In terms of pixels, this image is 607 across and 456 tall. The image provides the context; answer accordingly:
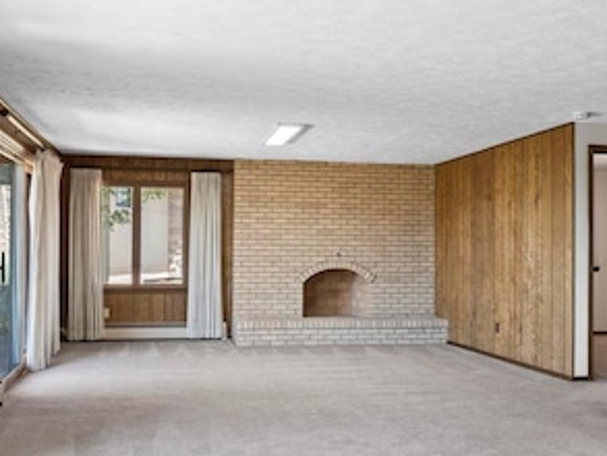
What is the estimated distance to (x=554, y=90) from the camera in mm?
5629

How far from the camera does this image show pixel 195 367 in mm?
7907

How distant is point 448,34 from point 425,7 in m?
0.50

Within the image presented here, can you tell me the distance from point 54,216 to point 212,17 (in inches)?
216

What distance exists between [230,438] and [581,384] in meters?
3.51

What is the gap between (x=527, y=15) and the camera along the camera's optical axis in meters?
3.84

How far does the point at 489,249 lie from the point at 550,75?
3.98 metres

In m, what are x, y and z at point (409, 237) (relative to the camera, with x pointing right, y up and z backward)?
(1.47, -0.13, -10.72)

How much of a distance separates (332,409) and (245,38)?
2.93 m

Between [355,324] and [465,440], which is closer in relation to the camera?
[465,440]

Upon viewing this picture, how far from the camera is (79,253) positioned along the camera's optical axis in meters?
10.0

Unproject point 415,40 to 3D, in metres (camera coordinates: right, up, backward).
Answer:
(0.62, 1.04, -4.31)

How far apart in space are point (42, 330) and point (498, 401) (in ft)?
15.0

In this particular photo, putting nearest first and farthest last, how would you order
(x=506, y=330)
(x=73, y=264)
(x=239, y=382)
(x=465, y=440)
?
(x=465, y=440) < (x=239, y=382) < (x=506, y=330) < (x=73, y=264)

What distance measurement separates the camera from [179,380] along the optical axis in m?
7.15

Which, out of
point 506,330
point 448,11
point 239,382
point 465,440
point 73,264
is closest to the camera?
point 448,11

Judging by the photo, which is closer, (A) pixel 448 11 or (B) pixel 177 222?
(A) pixel 448 11

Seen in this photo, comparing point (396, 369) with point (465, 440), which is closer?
point (465, 440)

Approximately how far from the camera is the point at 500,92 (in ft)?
18.7

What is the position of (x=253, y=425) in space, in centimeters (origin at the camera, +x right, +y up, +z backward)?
(-34, -136, -530)

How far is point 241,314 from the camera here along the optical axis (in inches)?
405

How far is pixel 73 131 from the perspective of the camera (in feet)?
25.9

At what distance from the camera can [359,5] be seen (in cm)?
370
